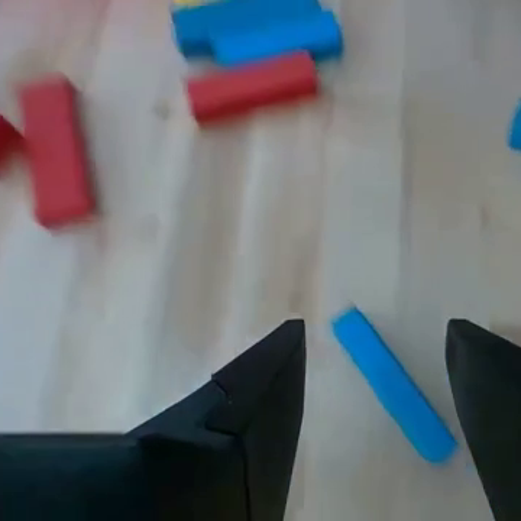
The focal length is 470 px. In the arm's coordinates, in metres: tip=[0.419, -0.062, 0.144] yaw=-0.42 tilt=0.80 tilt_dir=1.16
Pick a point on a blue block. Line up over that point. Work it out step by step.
Blue block: at (405, 404)
Spot straight below the gripper: (358, 420)
Offset right in the picture ≈ 0.020 m
Offset up in the picture ≈ 0.004 m
Picture right, in the arm's axes = (cos(yaw), sin(yaw)) = (cos(-0.42), sin(-0.42)) = (0.913, -0.408)
Picture up, in the arm's axes = (-sin(yaw), cos(yaw)) = (0.408, 0.913)
Move = offset right × picture right + offset up × picture up = 0.020 × (0.913, -0.408) + 0.004 × (0.408, 0.913) = (0.020, -0.005) m
Goal = tip + move = (0.419, -0.062) + (0.020, -0.005) = (0.439, -0.067) m
Distance to move = √(0.020² + (-0.005)²) = 0.021 m
Lined up before moving (within 0.02 m)? 0.021 ≥ 0.02, so no
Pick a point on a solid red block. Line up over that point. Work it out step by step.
Solid red block: at (64, 204)
Spot straight below the gripper: (358, 420)
Offset right in the picture ≈ -0.154 m
Offset up in the picture ≈ 0.107 m
Picture right, in the arm's axes = (cos(yaw), sin(yaw)) = (cos(-0.42), sin(-0.42)) = (0.913, -0.408)
Picture up, in the arm's axes = (-sin(yaw), cos(yaw)) = (0.408, 0.913)
Move = offset right × picture right + offset up × picture up = -0.154 × (0.913, -0.408) + 0.107 × (0.408, 0.913) = (-0.097, 0.161) m
Goal = tip + move = (0.419, -0.062) + (-0.097, 0.161) = (0.322, 0.099) m
Distance to move = √((-0.097)² + 0.161²) = 0.188 m
Lined up before moving (within 0.02 m)? 0.188 ≥ 0.02, so no
